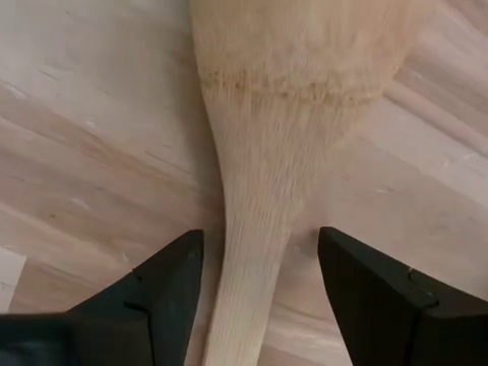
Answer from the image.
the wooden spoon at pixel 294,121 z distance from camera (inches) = 3
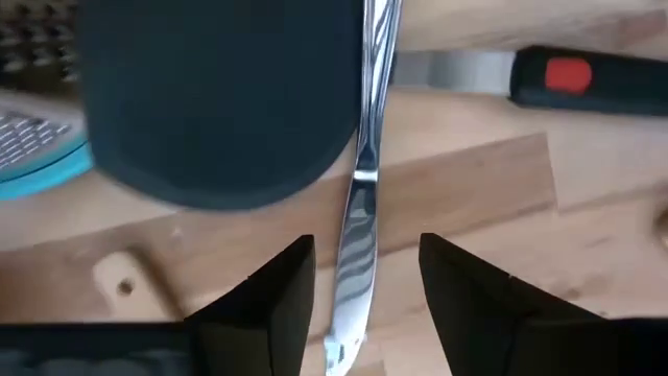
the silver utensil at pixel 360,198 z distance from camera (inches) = 6
